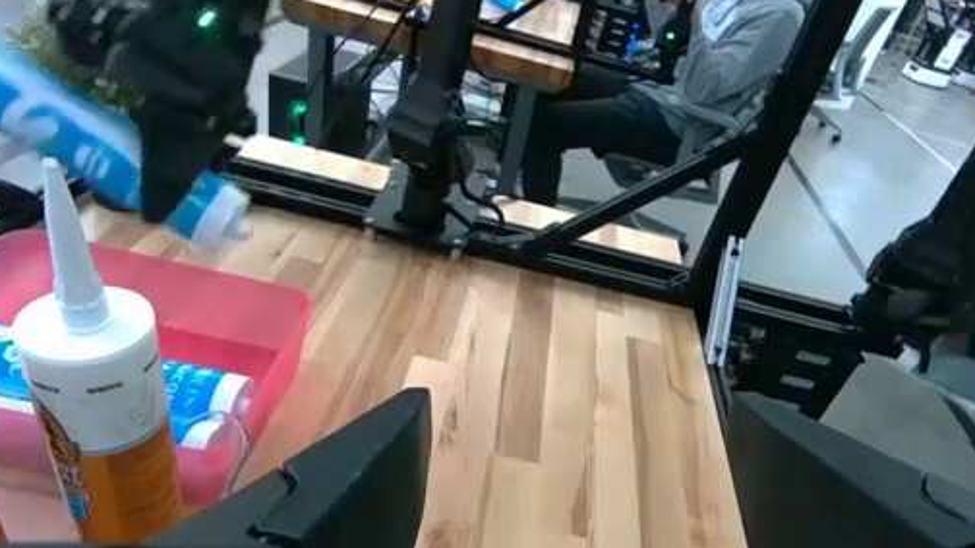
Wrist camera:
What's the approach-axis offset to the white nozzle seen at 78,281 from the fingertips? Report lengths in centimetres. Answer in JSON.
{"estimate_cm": 13}
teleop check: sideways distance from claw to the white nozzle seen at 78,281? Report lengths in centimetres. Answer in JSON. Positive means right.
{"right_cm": -19}
